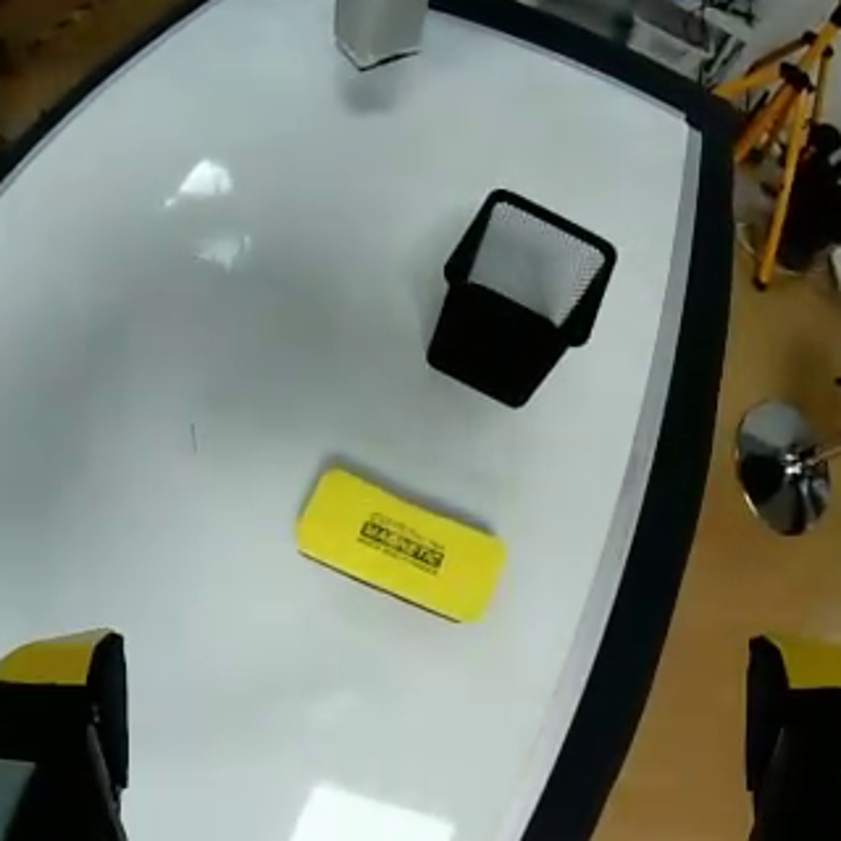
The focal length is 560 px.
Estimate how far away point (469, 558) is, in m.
0.29
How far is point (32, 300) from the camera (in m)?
0.33
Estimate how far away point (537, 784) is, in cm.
26.8
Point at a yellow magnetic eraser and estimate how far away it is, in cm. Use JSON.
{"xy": [398, 547], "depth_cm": 28.3}
